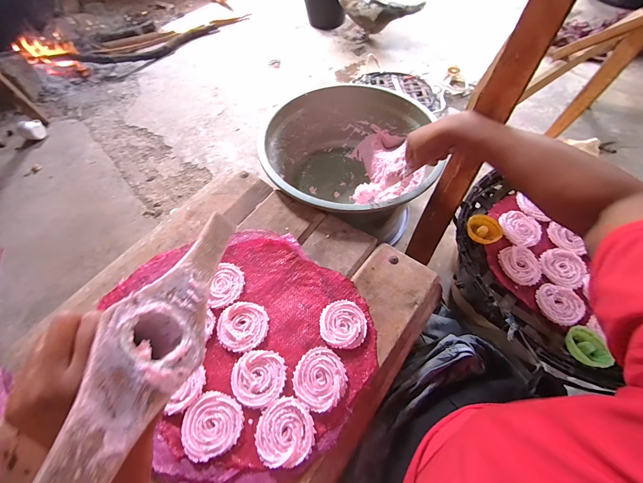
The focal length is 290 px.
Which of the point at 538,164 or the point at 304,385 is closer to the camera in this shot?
the point at 538,164

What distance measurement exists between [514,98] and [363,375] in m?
0.445

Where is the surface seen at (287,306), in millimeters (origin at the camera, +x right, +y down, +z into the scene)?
(-57, 109, 476)

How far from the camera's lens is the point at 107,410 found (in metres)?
0.159

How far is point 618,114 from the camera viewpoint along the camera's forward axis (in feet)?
3.726

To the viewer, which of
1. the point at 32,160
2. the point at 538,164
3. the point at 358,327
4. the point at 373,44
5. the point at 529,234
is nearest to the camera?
the point at 538,164

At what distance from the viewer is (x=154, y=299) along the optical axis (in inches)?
8.31

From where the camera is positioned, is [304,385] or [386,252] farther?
[386,252]

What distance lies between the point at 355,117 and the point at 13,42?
207.9 cm

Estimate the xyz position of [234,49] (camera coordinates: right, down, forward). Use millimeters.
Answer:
(-493, -1088, 1618)

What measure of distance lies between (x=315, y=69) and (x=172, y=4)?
1.362 meters

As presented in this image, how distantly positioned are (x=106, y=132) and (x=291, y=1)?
1406 millimetres

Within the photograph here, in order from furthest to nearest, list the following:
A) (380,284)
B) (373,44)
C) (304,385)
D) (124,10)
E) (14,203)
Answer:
(124,10) > (373,44) > (14,203) > (380,284) > (304,385)

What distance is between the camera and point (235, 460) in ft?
1.219

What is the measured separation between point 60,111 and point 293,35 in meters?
1.311

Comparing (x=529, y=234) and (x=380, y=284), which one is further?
(x=529, y=234)

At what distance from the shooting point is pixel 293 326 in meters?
0.458

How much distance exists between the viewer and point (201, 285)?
247 millimetres

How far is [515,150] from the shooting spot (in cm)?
36.8

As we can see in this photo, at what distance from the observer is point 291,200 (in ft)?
1.975

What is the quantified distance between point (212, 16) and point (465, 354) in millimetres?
2348

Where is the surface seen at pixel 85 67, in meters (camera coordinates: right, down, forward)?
(-1.338, -0.988, 1.621)

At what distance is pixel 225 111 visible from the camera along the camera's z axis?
1.337 metres
